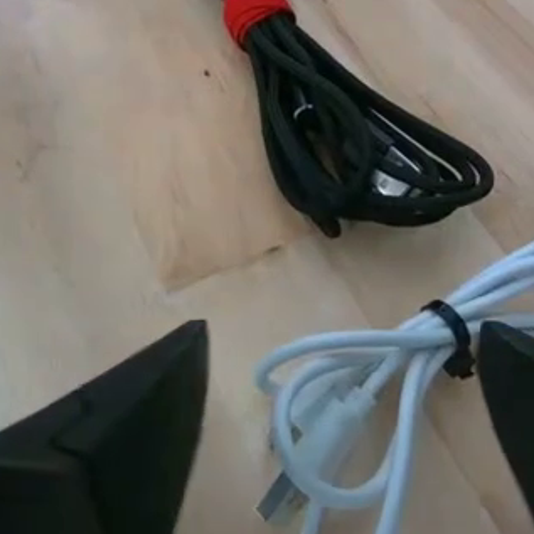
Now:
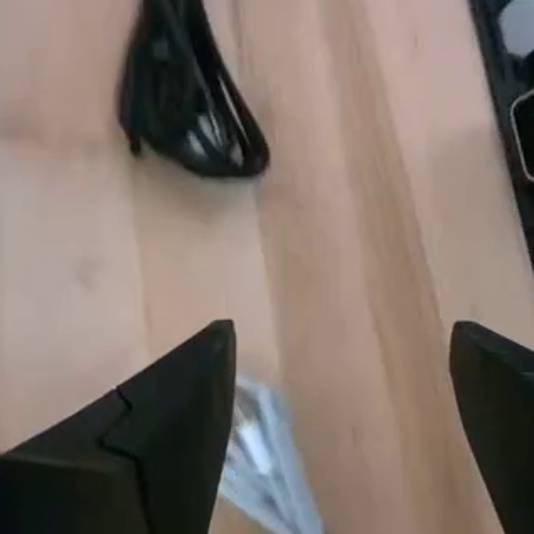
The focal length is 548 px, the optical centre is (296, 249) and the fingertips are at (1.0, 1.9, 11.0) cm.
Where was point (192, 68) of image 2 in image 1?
[350, 107]
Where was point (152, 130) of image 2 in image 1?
[332, 197]
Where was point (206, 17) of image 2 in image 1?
[329, 54]
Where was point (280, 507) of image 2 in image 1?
out of view
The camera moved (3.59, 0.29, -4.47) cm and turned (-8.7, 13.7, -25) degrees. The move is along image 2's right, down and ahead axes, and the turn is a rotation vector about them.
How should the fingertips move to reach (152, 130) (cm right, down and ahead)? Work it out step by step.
In image 1: (332, 197)
Lens distortion: small
Corrected for the turn = (332, 197) rotated by (8.7, -13.7, 25) degrees = (241, 105)
Parallax in x = 241 - 152 = 89 px
Pixels from centre = 241 - 296 = -55 px
Depth = (focal length * move right - pixels from centre * move ahead) / parallax = (548 * 3.59 - (-55) * (-4.47)) / 89 = (1967.32 - 245.85) / 89 = 1721.47 / 89 = 19.3 cm
Right of the camera = (x - centre x) * depth / focal length = (152 - 296) * 19.3 / 548 = -5.1 cm
Down from the camera = (y - centre y) * depth / focal length = (130 - 249) * 19.3 / 548 = -4.2 cm
Offset = (right, down, depth) - fingertips = (-5.1, -4.2, 19.3) - (1.0, 1.9, 11.0) = (-6.1, -6.1, 8.3) cm
Would closing now pinch that exact spot? no
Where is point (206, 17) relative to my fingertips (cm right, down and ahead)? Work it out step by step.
In image 1: (329, 54)
Lens distortion: small
Corrected for the turn = (329, 54) rotated by (8.7, -13.7, 25) degrees = (303, -36)
Parallax in x = 303 - 206 = 97 px
Pixels from centre = 303 - 296 = 7 px
Depth = (focal length * move right - pixels from centre * move ahead) / parallax = (548 * 3.59 - 7 * (-4.47)) / 97 = (1967.32 - (-31.29)) / 97 = 1998.61 / 97 = 20.6 cm
Right of the camera = (x - centre x) * depth / focal length = (206 - 296) * 20.6 / 548 = -3.4 cm
Down from the camera = (y - centre y) * depth / focal length = (17 - 249) * 20.6 / 548 = -8.7 cm
Offset = (right, down, depth) - fingertips = (-3.4, -8.7, 20.6) - (1.0, 1.9, 11.0) = (-4.4, -10.6, 9.6) cm
Would closing now pinch that exact spot? no
